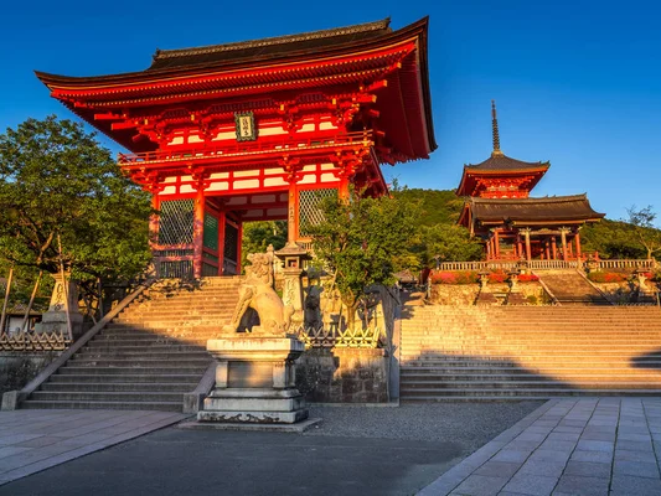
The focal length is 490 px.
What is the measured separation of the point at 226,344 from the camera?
8.24m

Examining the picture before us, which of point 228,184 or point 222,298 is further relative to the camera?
point 228,184

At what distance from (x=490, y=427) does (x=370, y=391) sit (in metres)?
3.52

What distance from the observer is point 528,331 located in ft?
53.9

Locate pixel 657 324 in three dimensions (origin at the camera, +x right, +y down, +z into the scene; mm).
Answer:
(11335, 2640, 16964)

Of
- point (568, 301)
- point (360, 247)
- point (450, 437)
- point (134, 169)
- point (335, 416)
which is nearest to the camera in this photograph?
point (450, 437)

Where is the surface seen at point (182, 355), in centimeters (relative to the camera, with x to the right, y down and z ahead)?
(-390, 284, 1287)

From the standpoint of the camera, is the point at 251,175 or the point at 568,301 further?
the point at 568,301

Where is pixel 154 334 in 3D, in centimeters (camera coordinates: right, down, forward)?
(-522, 255, 1442)

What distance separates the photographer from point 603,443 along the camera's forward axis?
19.8 feet

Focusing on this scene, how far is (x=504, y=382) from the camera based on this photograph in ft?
40.9

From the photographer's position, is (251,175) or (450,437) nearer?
(450,437)

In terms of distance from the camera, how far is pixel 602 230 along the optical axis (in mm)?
56263

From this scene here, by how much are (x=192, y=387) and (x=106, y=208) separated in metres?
6.91

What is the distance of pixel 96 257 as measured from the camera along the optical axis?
14354 millimetres

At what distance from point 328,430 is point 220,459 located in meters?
2.45

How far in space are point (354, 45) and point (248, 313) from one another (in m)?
13.2

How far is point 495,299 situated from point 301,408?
23382 mm

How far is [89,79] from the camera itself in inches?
817

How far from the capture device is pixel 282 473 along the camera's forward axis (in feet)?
16.5

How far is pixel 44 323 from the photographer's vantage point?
46.1ft

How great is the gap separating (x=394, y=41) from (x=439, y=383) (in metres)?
12.5

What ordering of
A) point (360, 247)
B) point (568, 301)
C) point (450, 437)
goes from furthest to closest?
point (568, 301), point (360, 247), point (450, 437)
